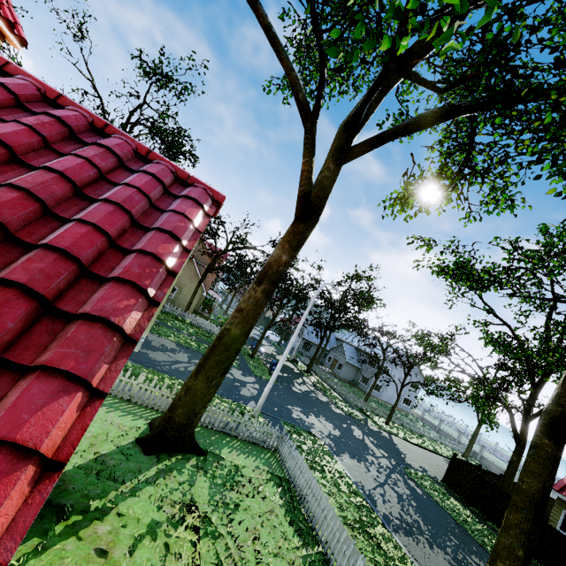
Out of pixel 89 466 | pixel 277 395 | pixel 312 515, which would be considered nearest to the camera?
pixel 89 466

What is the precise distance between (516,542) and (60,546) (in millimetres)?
9849

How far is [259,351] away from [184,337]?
11.3 metres

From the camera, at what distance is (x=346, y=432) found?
21.4 metres

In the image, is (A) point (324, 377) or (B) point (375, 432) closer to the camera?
(B) point (375, 432)

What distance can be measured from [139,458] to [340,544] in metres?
6.12

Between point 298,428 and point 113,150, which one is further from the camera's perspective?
point 298,428

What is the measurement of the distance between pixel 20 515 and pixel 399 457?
26.0 meters

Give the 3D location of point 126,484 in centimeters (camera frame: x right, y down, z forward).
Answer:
(-387, 496, 697)

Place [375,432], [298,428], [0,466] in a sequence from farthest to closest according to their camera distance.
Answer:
[375,432]
[298,428]
[0,466]

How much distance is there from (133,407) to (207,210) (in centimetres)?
978

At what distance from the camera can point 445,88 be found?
26.9 feet

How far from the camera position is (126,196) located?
2994mm

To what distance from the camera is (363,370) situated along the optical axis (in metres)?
47.6

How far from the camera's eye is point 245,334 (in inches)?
389

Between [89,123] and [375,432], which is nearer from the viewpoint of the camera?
[89,123]

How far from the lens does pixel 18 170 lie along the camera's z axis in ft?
8.50

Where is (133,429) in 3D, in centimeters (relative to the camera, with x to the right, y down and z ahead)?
(-484, 473, 914)

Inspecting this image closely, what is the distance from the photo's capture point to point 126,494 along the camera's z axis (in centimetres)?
670

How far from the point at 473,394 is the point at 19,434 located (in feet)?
78.9

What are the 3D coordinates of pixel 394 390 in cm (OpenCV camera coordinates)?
(1844, 1771, 4666)

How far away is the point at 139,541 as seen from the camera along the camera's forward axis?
5766 millimetres

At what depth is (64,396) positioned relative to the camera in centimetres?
172
